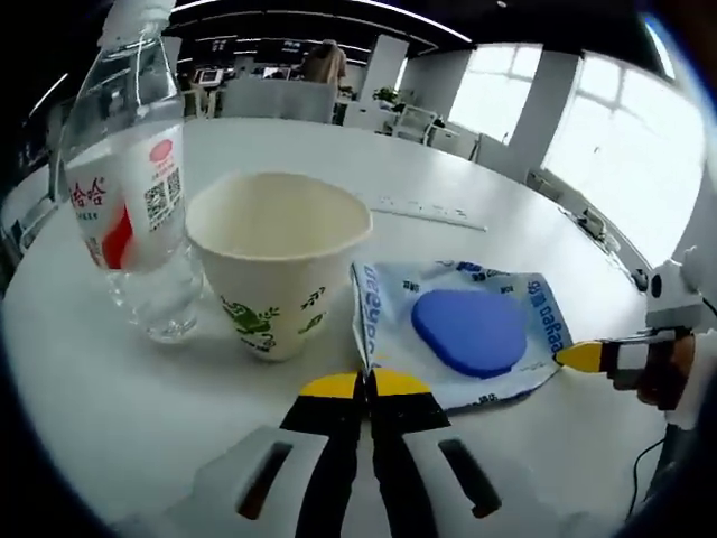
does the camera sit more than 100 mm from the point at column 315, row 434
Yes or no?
no
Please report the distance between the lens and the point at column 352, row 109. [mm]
2415
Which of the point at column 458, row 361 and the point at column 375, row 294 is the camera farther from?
point at column 375, row 294
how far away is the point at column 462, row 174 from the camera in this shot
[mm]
579
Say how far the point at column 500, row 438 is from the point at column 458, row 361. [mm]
64
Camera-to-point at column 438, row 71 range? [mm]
3643
